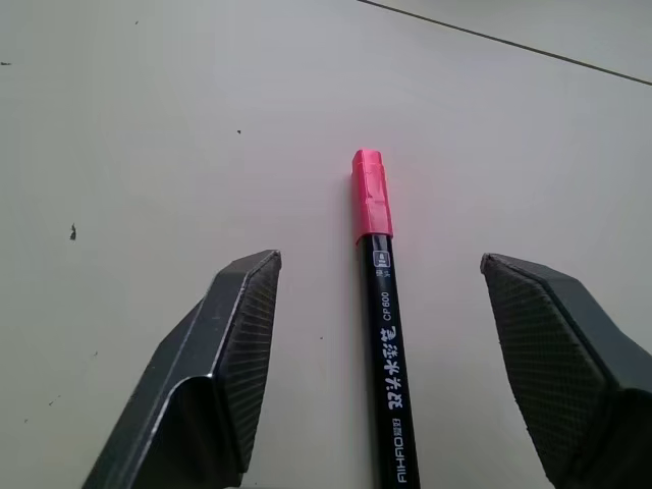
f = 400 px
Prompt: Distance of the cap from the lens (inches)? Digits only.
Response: 5.6

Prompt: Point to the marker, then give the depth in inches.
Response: x=387, y=336, 4.7 inches

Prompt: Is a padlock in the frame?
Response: No.

